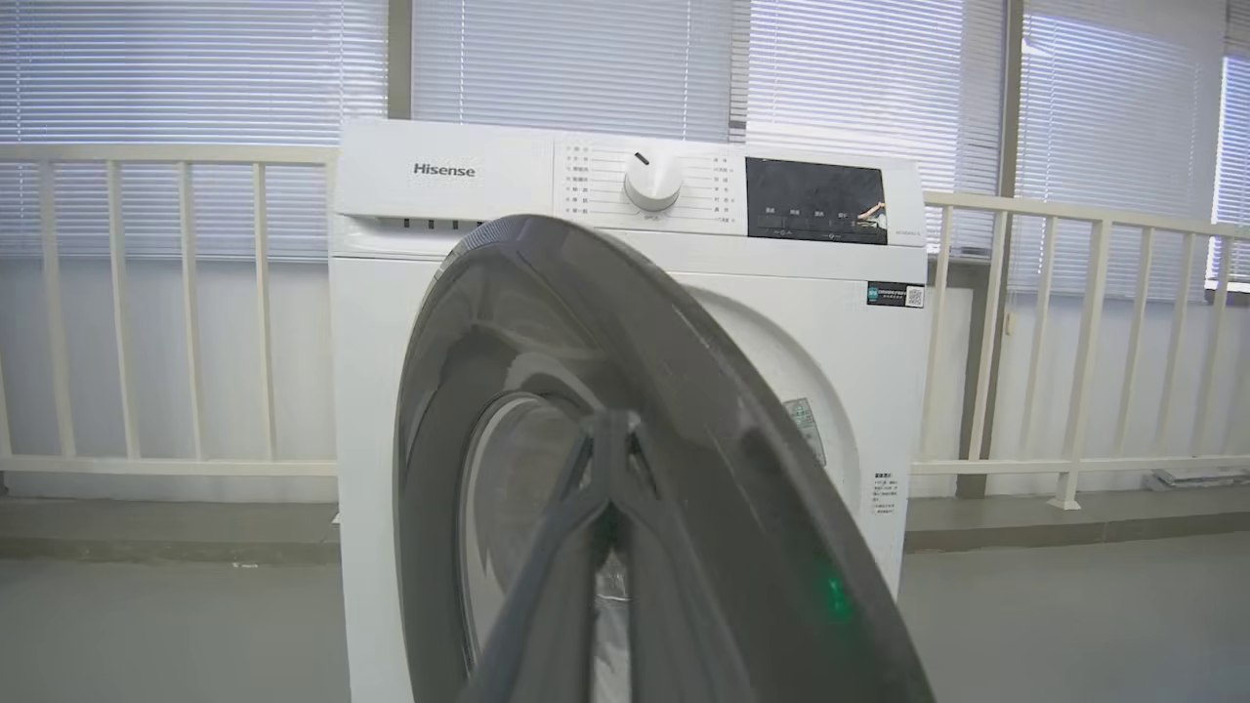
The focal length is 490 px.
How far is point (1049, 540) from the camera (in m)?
1.314
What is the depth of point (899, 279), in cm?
47.9
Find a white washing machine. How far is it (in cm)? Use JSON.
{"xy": [766, 226], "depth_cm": 45.8}
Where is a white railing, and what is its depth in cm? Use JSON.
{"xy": [1069, 462], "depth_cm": 137.8}
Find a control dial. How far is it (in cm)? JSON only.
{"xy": [652, 174], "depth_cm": 42.9}
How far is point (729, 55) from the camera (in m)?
1.135
